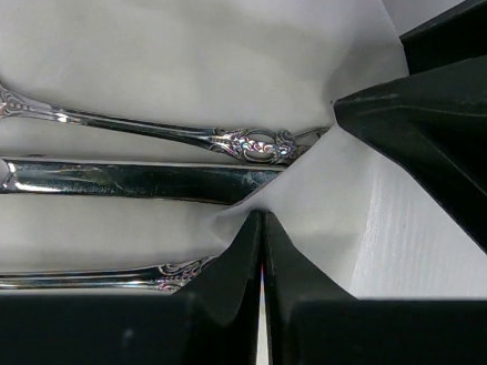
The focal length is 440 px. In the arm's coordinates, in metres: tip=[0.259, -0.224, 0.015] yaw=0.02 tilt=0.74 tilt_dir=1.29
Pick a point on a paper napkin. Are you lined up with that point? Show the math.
Paper napkin: pixel (190, 4)
Going straight down, the gripper lands at: (256, 224)
Offset right in the image: about -0.022 m
Offset up in the image: about 0.071 m
Image right, in the arm's axes = (cos(yaw), sin(yaw)) = (cos(0.02), sin(0.02)) = (1.000, 0.020)
Image up, in the arm's axes = (-sin(yaw), cos(yaw)) = (-0.020, 1.000)
Move = offset right * image right + offset up * image up = -0.022 * (1.000, 0.020) + 0.071 * (-0.020, 1.000) = (-0.023, 0.071) m
Goal = tip + move = (0.259, -0.224) + (-0.023, 0.071) = (0.236, -0.153) m
Length of the move = sqrt((-0.023)^2 + 0.071^2) = 0.075 m
Lined up (within 0.02 m)? 0.075 >= 0.02, so no
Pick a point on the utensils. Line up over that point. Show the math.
Utensils: pixel (113, 178)
Going straight down, the gripper lands at: (256, 224)
Offset right in the image: about -0.047 m
Offset up in the image: about 0.019 m
Image right, in the arm's axes = (cos(yaw), sin(yaw)) = (cos(0.02), sin(0.02)) = (1.000, 0.020)
Image up, in the arm's axes = (-sin(yaw), cos(yaw)) = (-0.020, 1.000)
Move = offset right * image right + offset up * image up = -0.047 * (1.000, 0.020) + 0.019 * (-0.020, 1.000) = (-0.047, 0.018) m
Goal = tip + move = (0.259, -0.224) + (-0.047, 0.018) = (0.212, -0.206) m
Length of the move = sqrt((-0.047)^2 + 0.018^2) = 0.050 m
Already lined up (within 0.02 m)? 0.050 >= 0.02, so no
